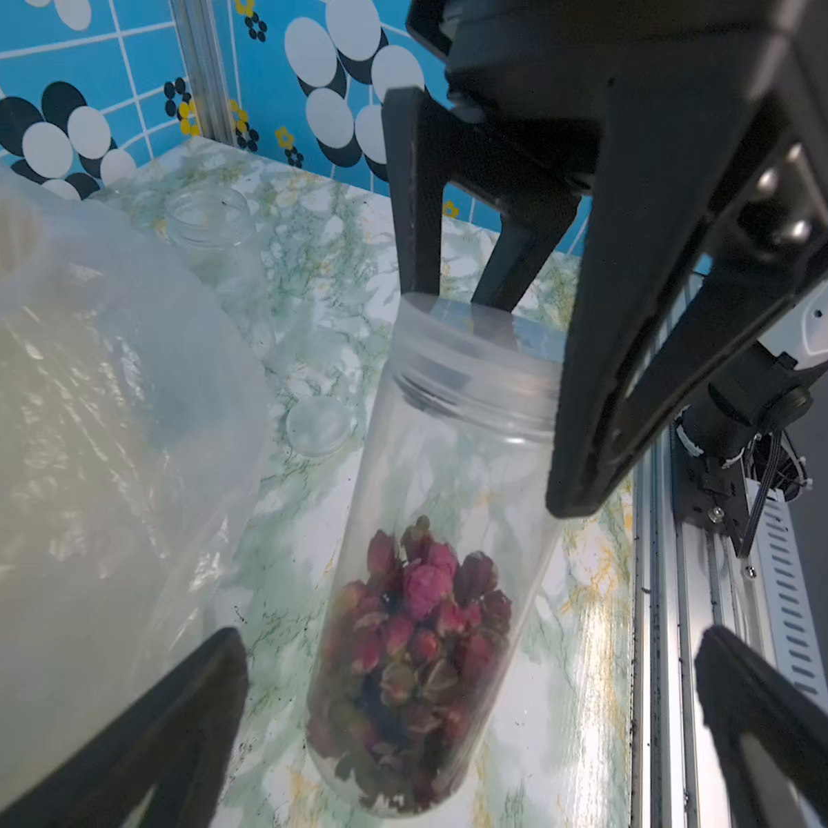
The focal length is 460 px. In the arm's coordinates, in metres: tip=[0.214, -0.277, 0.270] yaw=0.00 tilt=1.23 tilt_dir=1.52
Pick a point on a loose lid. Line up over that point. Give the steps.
Loose lid: at (318, 427)
Spot straight below the gripper: (441, 695)
Gap right in the image ≈ -0.097 m
Gap up in the image ≈ 0.246 m
Image right, in the arm's axes = (cos(yaw), sin(yaw)) = (cos(0.00), sin(0.00)) = (1.000, 0.000)
Image up, in the arm's axes = (-sin(yaw), cos(yaw)) = (0.000, 1.000)
Move = gap right * image right + gap up * image up = -0.097 * (1.000, 0.000) + 0.246 * (0.000, 1.000) = (-0.097, 0.246) m
Goal = tip + move = (0.214, -0.277) + (-0.097, 0.246) = (0.117, -0.031) m
Length of the move = sqrt((-0.097)^2 + 0.246^2) = 0.264 m
Already lined up (within 0.02 m)? 0.264 >= 0.02, so no
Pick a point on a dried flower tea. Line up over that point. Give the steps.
Dried flower tea: at (416, 646)
Spot straight below the gripper: (441, 695)
Gap right in the image ≈ -0.008 m
Gap up in the image ≈ 0.008 m
Image right, in the arm's axes = (cos(yaw), sin(yaw)) = (cos(0.00), sin(0.00)) = (1.000, 0.000)
Image up, in the arm's axes = (-sin(yaw), cos(yaw)) = (0.000, 1.000)
Move = gap right * image right + gap up * image up = -0.008 * (1.000, 0.000) + 0.008 * (0.000, 1.000) = (-0.008, 0.008) m
Goal = tip + move = (0.214, -0.277) + (-0.008, 0.008) = (0.206, -0.269) m
Length of the move = sqrt((-0.008)^2 + 0.008^2) = 0.011 m
Already lined up (within 0.02 m)? 0.011 < 0.02, so yes
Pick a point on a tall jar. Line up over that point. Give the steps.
Tall jar: at (445, 501)
Spot straight below the gripper: (441, 695)
Gap right in the image ≈ -0.005 m
Gap up in the image ≈ 0.027 m
Image right, in the arm's axes = (cos(yaw), sin(yaw)) = (cos(0.00), sin(0.00)) = (1.000, 0.000)
Image up, in the arm's axes = (-sin(yaw), cos(yaw)) = (0.000, 1.000)
Move = gap right * image right + gap up * image up = -0.005 * (1.000, 0.000) + 0.027 * (0.000, 1.000) = (-0.005, 0.027) m
Goal = tip + move = (0.214, -0.277) + (-0.005, 0.027) = (0.209, -0.250) m
Length of the move = sqrt((-0.005)^2 + 0.027^2) = 0.027 m
Already lined up (within 0.02 m)? 0.027 >= 0.02, so no
